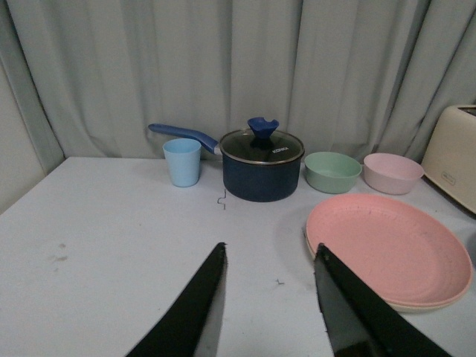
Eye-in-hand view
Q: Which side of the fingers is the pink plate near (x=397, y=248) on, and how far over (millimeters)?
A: Just about 243 millimeters right.
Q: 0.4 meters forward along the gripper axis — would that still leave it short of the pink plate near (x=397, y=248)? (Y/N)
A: N.
